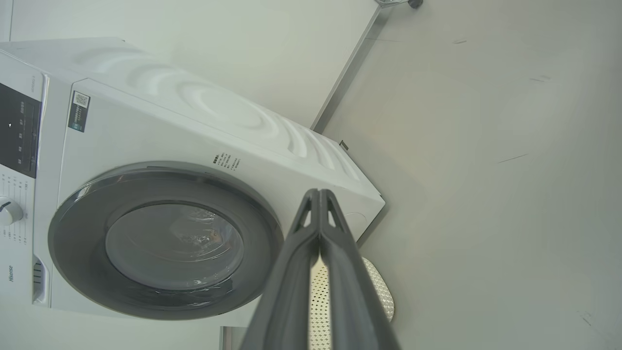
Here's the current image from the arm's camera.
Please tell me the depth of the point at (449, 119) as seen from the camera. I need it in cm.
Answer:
~57.0 centimetres
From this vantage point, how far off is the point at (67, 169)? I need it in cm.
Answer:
~37.9 centimetres
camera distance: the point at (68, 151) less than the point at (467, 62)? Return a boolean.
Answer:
true
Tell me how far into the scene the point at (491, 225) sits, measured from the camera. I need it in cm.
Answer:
~42.0 centimetres
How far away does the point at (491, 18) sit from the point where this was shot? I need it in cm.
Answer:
~55.4 centimetres
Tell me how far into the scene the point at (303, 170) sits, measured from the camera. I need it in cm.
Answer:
~51.4 centimetres
